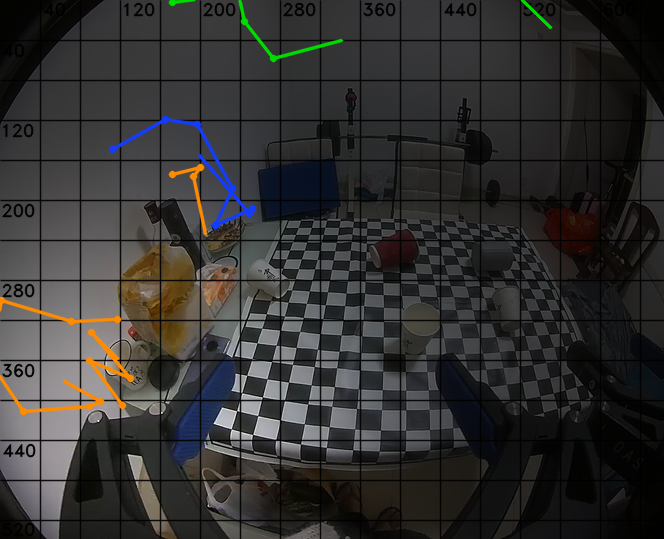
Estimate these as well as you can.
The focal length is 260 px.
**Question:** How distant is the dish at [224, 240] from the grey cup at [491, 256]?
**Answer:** 80.0 cm

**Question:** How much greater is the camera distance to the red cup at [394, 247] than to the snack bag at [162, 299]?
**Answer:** 27.5 cm

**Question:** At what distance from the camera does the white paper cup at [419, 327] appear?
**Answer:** 43.0 cm

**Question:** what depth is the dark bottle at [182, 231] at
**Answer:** 54.1 cm

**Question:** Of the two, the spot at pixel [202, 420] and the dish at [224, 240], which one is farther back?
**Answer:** The dish at [224, 240]

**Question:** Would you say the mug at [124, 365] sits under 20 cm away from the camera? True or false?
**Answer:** False

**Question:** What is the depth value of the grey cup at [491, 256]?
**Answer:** 57.4 cm

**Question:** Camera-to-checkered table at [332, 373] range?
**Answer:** 46.3 cm

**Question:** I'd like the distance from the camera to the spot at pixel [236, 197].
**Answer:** 107.5 cm

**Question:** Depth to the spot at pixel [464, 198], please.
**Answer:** 241.3 cm

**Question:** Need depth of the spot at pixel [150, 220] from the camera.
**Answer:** 50.6 cm

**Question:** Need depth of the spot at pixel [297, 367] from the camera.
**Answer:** 47.6 cm

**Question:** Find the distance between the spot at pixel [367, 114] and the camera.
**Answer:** 195.8 cm

